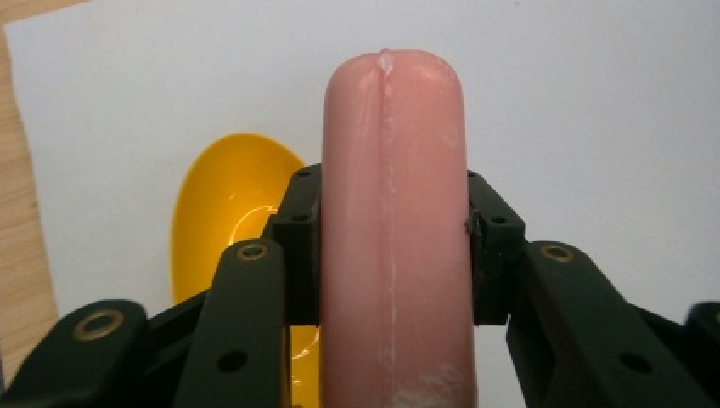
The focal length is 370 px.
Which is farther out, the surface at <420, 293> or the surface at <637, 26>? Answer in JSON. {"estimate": "surface at <637, 26>"}
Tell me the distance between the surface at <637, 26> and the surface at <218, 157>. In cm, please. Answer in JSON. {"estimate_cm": 32.3}
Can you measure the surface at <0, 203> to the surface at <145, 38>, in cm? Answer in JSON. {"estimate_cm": 13.5}
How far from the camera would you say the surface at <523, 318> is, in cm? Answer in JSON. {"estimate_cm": 7.6}
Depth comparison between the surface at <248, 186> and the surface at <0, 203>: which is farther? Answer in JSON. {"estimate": "surface at <0, 203>"}
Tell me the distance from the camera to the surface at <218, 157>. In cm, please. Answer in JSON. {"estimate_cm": 16.6}
